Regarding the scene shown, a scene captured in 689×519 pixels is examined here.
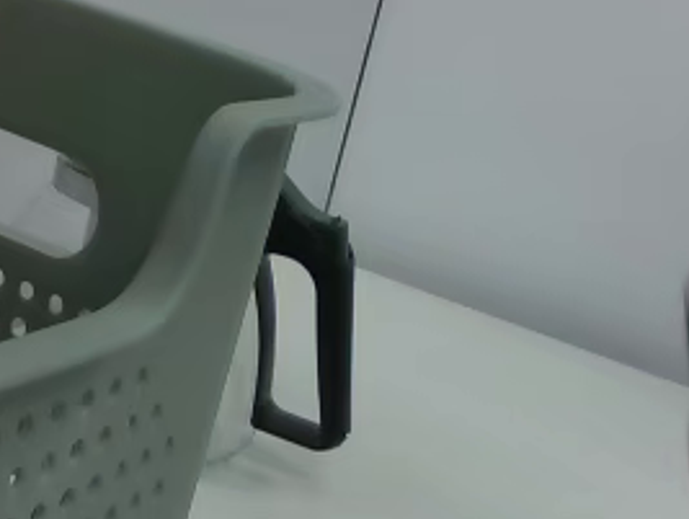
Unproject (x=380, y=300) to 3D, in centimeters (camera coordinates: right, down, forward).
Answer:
(2.1, 2.4, 92.7)

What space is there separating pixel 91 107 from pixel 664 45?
1.977ft

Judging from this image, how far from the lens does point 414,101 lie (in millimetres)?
986

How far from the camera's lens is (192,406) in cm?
32.9

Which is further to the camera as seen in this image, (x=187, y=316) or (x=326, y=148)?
(x=326, y=148)

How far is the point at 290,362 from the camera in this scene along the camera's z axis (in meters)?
0.744

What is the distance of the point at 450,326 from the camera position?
2.998ft

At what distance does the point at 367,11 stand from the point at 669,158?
20.1 cm

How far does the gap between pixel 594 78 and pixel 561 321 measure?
0.484ft

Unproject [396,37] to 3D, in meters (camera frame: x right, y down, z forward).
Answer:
(0.031, -0.136, 0.982)

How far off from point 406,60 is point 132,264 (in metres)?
0.616

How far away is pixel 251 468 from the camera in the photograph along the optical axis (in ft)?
2.086

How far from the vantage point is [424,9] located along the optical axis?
0.974m

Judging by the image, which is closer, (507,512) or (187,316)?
(187,316)

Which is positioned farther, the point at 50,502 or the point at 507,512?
the point at 507,512

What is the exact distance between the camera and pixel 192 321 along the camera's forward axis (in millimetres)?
311

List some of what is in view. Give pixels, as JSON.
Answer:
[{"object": "black cup handle", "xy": [308, 336]}]

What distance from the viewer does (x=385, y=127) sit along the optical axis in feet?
3.259
